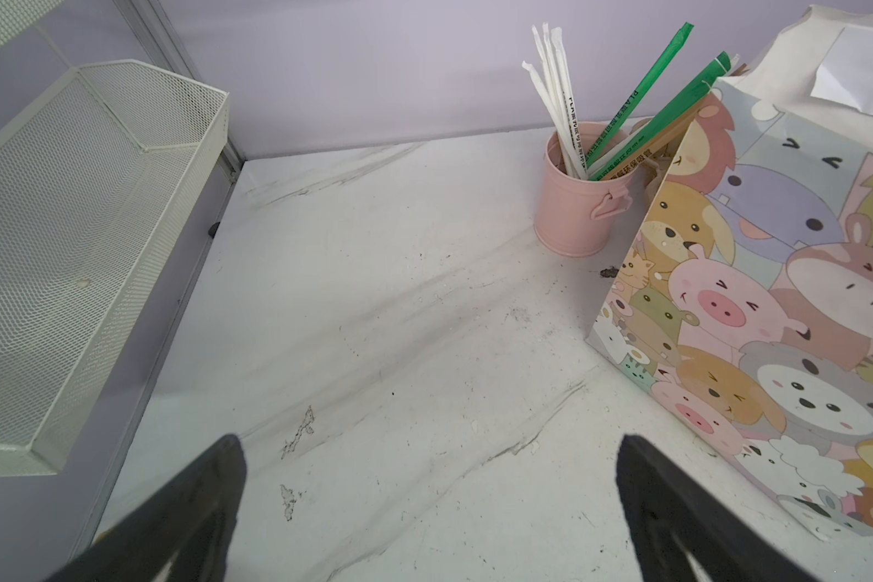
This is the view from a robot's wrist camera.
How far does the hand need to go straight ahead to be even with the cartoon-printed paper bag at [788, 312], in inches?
3.9 in.

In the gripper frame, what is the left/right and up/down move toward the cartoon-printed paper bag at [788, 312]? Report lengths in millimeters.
Right by 191 mm, down by 30 mm.

